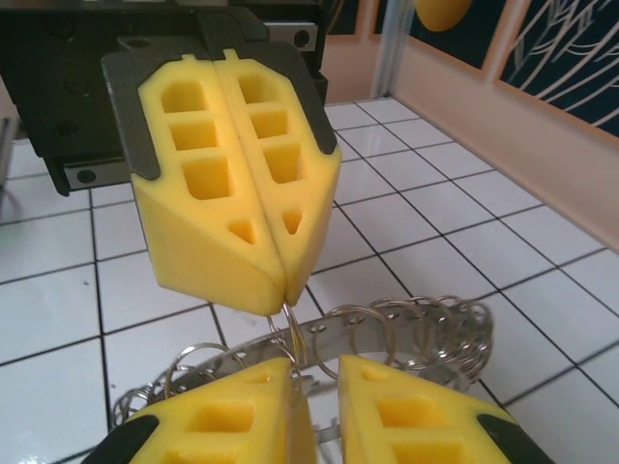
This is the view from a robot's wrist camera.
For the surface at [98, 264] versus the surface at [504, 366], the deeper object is the surface at [98, 264].
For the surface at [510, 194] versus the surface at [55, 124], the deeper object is the surface at [510, 194].
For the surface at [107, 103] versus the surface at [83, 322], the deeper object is the surface at [83, 322].
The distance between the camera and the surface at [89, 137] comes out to 4.8 in.
